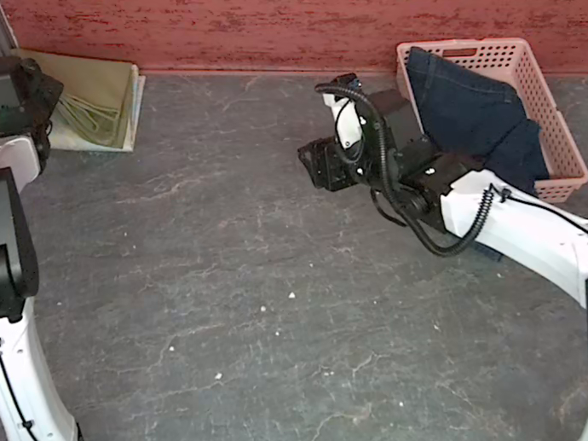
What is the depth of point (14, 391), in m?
0.603
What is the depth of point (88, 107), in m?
1.046
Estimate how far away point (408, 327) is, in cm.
91.3
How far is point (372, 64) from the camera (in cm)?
126.1
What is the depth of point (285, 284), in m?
0.956
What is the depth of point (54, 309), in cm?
92.5
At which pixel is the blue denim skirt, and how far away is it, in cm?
(454, 96), 117.4 cm
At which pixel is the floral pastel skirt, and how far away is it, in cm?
(141, 81), 121.8 cm
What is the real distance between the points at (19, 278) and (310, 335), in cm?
46.6
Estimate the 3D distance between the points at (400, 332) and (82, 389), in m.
0.457
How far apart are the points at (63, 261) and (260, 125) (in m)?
0.415
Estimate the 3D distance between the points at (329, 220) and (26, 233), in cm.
54.1
